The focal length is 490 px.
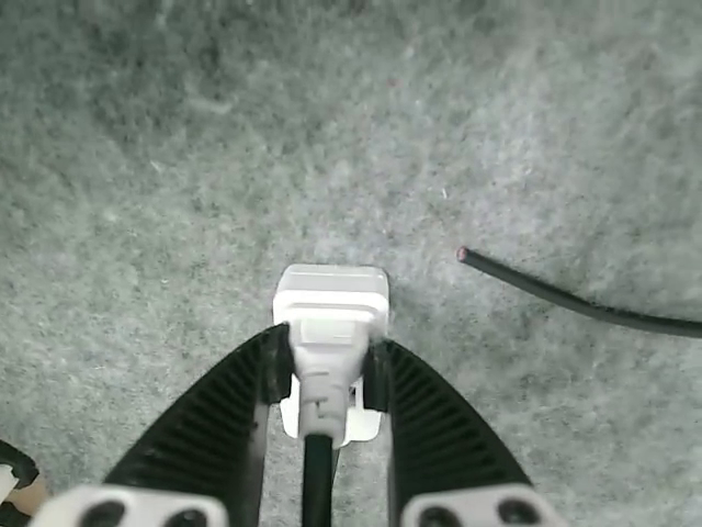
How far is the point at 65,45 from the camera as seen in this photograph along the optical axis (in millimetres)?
101

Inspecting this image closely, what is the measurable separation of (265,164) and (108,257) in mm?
55

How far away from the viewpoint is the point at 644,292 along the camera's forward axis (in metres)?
0.108

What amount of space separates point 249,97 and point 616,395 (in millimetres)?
112

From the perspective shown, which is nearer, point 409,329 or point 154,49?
point 154,49

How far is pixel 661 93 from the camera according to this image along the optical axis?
0.284 ft

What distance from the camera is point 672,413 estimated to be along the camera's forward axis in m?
0.125

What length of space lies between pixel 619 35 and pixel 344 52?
0.047 metres

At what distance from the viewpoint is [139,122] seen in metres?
0.107

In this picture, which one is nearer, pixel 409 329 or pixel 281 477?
pixel 409 329

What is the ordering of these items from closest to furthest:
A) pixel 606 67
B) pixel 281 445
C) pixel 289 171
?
pixel 606 67, pixel 289 171, pixel 281 445

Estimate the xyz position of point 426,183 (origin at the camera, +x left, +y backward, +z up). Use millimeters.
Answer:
(-14, -103, 17)

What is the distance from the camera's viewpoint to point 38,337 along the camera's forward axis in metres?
0.152

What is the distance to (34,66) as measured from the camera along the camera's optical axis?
0.104 metres

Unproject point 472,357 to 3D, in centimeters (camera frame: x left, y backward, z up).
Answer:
(-2.8, -12.6, -2.4)

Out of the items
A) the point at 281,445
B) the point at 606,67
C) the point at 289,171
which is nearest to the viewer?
the point at 606,67

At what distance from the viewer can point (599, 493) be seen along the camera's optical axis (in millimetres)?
146

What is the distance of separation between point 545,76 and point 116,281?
0.115 meters

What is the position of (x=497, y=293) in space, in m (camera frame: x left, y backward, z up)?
(-0.032, -0.115, -0.007)

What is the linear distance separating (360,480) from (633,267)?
4.22 inches

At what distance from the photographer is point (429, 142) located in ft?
0.322

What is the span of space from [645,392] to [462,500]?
71 millimetres
